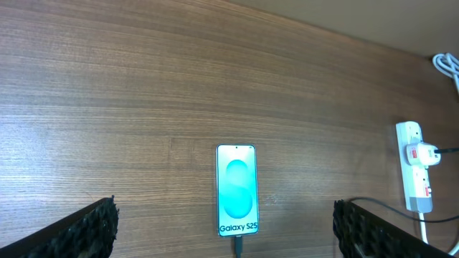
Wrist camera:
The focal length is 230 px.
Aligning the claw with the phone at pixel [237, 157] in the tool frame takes 0.012 m to the right and 0.143 m down.
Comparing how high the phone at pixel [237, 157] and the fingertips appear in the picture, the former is higher.
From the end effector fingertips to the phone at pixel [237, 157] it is 0.299 m.
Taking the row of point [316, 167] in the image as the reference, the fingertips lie below it.
